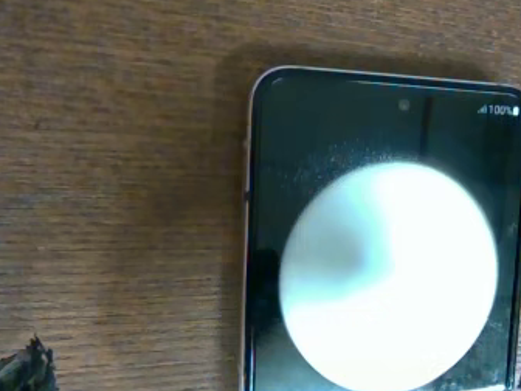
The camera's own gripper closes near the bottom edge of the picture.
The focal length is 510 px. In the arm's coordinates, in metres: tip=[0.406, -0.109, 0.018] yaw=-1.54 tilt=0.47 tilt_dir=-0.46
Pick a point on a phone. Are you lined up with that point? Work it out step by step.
Phone: at (386, 182)
Going straight down, the gripper lands at: (270, 348)
Error right in the image ≈ 0.026 m
Error up in the image ≈ 0.039 m
Image right, in the arm's axes = (cos(yaw), sin(yaw)) = (cos(-1.54), sin(-1.54)) = (0.031, -1.000)
Image up, in the arm's axes = (-sin(yaw), cos(yaw)) = (1.000, 0.031)
Move = error right * image right + error up * image up = 0.026 * (0.031, -1.000) + 0.039 * (1.000, 0.031) = (0.040, -0.025) m
New position = tip + move = (0.406, -0.109) + (0.040, -0.025) = (0.446, -0.134) m
Length of the move = sqrt(0.040^2 + (-0.025)^2) = 0.047 m
Lined up (within 0.02 m)? 0.047 >= 0.02, so no
